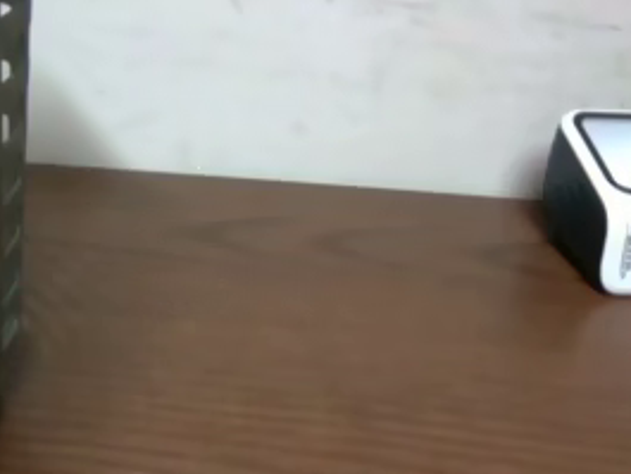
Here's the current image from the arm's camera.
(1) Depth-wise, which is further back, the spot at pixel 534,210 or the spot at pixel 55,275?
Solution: the spot at pixel 534,210
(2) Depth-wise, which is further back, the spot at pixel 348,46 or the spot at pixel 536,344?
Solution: the spot at pixel 348,46
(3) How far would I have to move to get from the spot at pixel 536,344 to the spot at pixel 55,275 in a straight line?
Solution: 0.289 meters
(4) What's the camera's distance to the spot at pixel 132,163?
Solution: 0.616 meters
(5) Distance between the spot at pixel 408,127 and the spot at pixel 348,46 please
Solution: 0.078 meters
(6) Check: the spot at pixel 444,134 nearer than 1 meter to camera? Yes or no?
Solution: yes
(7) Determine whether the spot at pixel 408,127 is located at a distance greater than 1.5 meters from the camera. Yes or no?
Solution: no
